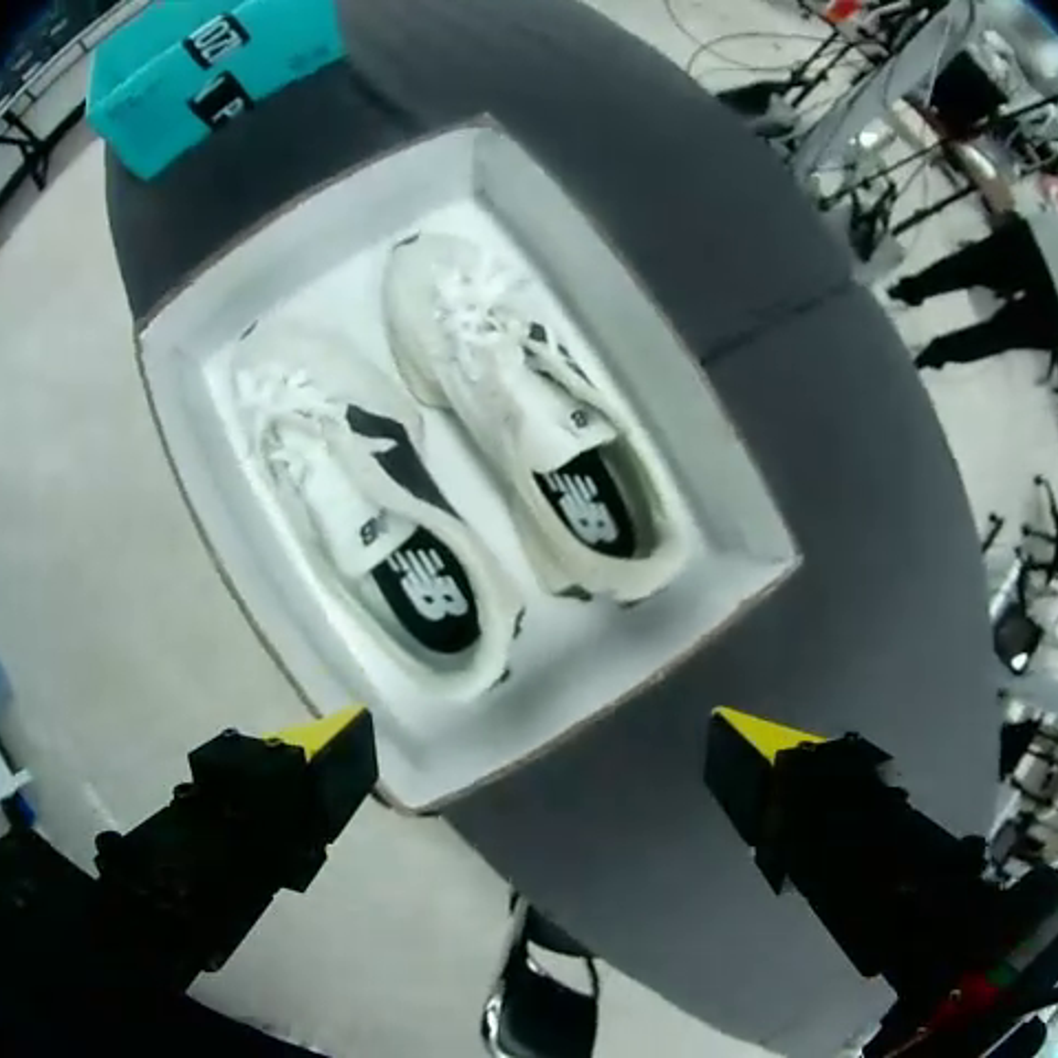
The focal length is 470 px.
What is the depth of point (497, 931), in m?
1.199
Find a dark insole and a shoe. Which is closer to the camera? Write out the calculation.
Dark insole: at (424, 585), depth: about 28.9 cm
Shoe: at (483, 358), depth: about 23.8 cm
Compare the depths: 23.8 < 28.9
Answer: shoe
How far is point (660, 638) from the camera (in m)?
0.286
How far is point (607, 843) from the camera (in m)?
0.363
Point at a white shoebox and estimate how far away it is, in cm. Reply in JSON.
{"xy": [311, 263], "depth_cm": 29.1}
